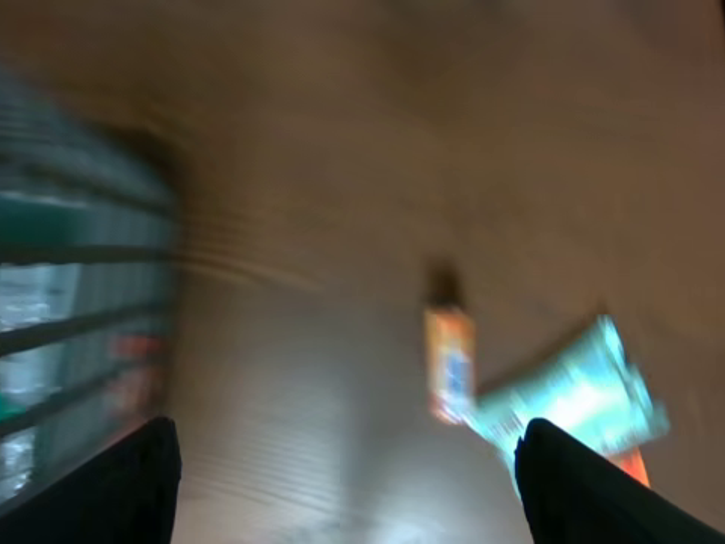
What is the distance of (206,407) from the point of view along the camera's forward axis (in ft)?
1.343

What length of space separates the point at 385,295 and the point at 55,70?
1.142 ft

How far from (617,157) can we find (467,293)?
15.8cm

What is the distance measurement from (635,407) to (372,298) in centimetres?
22.3

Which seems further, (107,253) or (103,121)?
(103,121)

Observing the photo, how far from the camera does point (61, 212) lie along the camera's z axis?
0.375 metres

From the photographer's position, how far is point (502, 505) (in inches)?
15.67

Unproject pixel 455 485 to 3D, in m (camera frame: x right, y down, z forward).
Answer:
(0.075, 0.173, 0.400)

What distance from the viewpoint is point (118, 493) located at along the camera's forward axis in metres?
0.074

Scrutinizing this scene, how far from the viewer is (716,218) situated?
15.26 inches

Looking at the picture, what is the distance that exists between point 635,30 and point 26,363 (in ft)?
1.784

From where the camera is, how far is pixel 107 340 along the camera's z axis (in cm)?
38.0

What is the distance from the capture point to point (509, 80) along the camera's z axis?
1.296ft

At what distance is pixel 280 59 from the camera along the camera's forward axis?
404 millimetres

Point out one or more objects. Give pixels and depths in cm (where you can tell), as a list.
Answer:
- grey mesh basket (8,302)
- teal packet (574,389): 39.1 cm

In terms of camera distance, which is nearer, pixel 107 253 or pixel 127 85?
pixel 107 253

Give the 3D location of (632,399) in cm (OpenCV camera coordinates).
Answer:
(21.1, 10.0, 39.1)
